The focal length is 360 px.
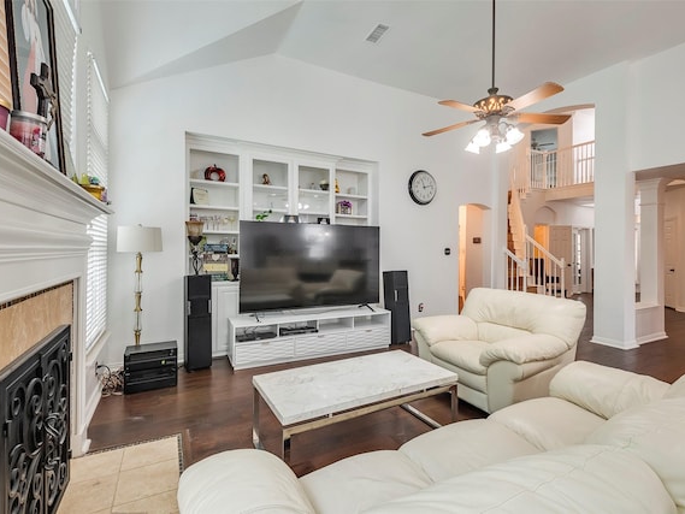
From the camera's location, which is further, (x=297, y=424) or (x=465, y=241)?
(x=465, y=241)

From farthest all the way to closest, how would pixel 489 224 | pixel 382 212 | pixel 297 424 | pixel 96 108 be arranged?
pixel 489 224 → pixel 382 212 → pixel 96 108 → pixel 297 424

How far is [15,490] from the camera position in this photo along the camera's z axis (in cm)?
121

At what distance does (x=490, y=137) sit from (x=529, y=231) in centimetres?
688

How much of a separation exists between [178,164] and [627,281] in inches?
225

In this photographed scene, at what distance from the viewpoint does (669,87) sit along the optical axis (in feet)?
13.9

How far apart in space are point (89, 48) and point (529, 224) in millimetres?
8766

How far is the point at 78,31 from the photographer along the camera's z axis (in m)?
2.52

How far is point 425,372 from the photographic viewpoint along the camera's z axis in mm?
2367

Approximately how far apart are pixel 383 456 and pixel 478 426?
0.51 metres

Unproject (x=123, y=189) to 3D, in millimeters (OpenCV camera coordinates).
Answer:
(-2222, -686, 3700)

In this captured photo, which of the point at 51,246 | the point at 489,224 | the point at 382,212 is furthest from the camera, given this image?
the point at 489,224

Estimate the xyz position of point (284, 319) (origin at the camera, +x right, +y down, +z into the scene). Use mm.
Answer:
(-644, 704, 4041)

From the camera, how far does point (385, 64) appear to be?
178 inches

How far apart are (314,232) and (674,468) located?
3.76m

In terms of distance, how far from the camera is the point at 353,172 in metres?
5.28

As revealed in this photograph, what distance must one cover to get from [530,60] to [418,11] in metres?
1.81

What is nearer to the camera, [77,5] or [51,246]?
[51,246]

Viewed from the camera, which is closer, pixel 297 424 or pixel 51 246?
pixel 51 246

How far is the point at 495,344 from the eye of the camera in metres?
2.47

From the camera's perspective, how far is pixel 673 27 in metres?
3.82

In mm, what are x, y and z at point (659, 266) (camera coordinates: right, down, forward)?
(4731, 143, 5188)

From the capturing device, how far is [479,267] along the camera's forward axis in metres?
6.39
